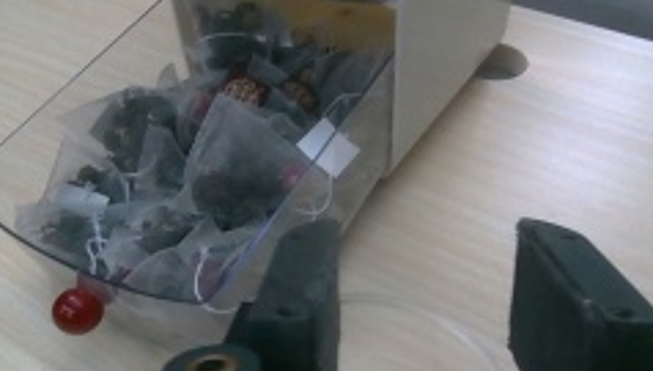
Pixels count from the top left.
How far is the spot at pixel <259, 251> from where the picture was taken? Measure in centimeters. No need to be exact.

~20 cm

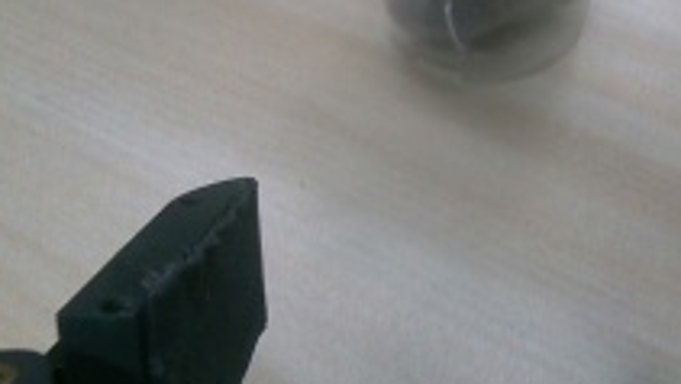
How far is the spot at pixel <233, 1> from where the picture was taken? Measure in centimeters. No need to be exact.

~18 cm

